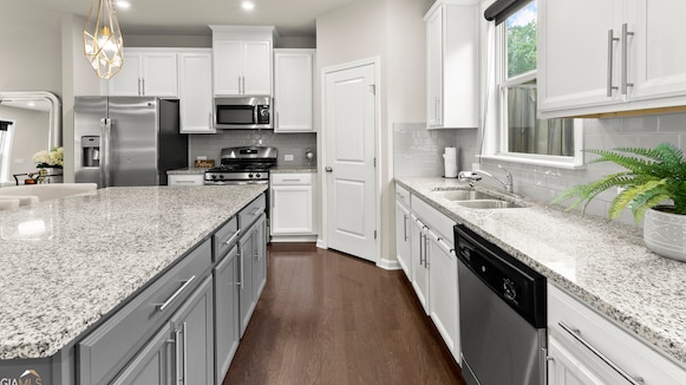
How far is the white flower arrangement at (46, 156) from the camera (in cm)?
454.3
